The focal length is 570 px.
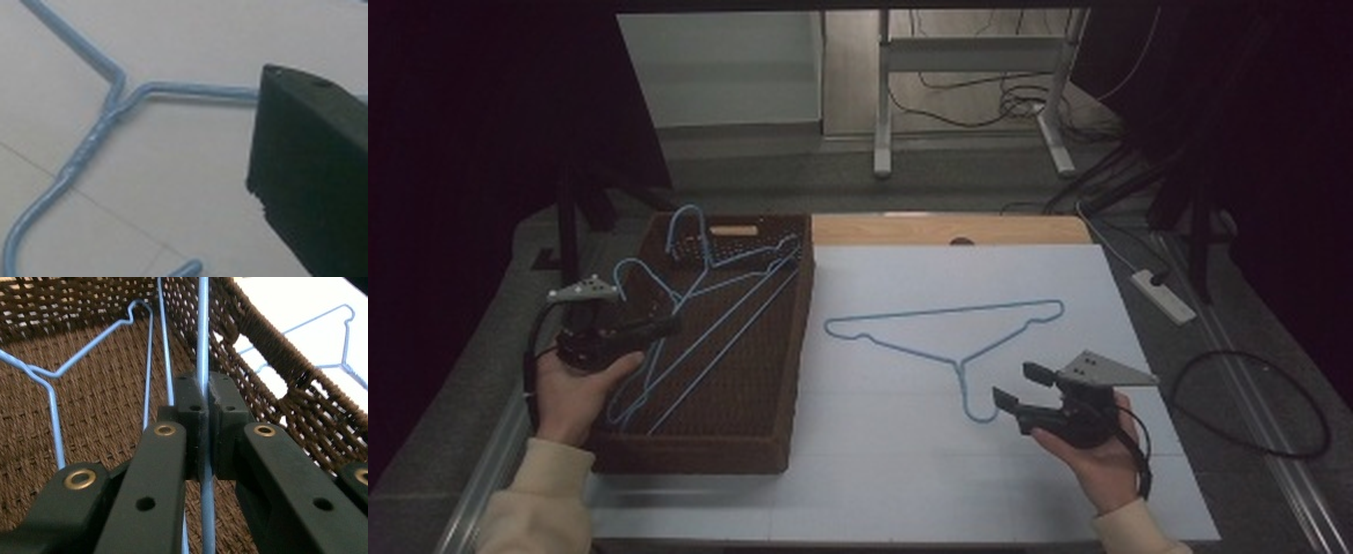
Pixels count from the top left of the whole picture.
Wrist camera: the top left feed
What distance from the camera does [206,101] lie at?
0.237m

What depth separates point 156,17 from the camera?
0.872ft

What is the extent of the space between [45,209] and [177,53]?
0.092 meters

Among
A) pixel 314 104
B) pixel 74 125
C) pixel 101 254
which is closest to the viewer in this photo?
pixel 314 104

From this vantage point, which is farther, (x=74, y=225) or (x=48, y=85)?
(x=48, y=85)

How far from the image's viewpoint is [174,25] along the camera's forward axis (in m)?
0.263

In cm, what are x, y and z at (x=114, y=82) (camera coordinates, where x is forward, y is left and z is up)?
(23.7, 2.9, 2.3)

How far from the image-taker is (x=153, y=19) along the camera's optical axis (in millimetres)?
265

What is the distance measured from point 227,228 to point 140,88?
0.215ft

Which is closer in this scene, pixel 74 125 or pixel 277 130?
pixel 277 130

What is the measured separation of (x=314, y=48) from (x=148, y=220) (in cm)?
11.0

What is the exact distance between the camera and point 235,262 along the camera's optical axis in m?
0.197

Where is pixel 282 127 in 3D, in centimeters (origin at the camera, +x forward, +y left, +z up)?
(9.9, -1.5, 0.2)

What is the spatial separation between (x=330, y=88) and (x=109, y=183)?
123 millimetres

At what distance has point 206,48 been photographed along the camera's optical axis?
25.5cm

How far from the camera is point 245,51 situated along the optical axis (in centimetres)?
25.6

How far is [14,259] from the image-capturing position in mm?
187
